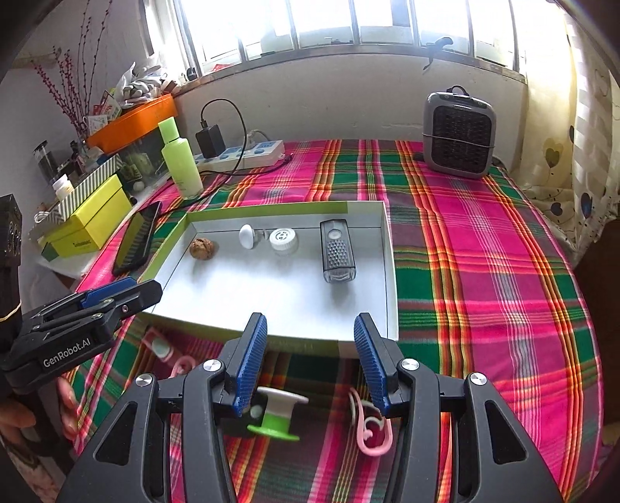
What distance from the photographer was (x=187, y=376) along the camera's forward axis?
0.223ft

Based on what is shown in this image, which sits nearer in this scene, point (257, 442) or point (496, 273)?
point (257, 442)

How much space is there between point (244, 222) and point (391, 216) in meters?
0.173

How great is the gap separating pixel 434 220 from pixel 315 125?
0.416 meters

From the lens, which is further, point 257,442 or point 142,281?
point 142,281

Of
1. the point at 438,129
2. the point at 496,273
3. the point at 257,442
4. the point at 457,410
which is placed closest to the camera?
the point at 457,410

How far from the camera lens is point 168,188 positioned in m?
0.460

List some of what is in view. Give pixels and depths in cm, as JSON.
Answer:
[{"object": "black bike light", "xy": [336, 254], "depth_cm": 20.2}, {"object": "walnut", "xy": [202, 248], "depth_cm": 24.2}, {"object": "white cap", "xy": [283, 240], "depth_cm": 23.2}, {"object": "white knob", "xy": [247, 235], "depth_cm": 24.4}, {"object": "pink hook", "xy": [367, 433], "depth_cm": 11.2}, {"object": "grey heater", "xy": [458, 134], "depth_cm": 26.1}]

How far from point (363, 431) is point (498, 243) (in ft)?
0.789

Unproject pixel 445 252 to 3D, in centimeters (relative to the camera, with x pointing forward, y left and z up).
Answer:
(21.2, -13.9, 0.7)

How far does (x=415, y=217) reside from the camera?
0.840 feet

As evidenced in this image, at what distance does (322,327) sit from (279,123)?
538 millimetres

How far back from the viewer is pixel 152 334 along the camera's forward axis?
0.176 meters

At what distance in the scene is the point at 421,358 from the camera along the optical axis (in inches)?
5.97

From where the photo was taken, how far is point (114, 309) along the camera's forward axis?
109 mm

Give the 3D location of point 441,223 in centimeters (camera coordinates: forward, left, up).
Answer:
(24.2, -15.3, 4.2)

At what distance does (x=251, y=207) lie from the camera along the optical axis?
255 millimetres

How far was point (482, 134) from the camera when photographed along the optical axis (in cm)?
24.1
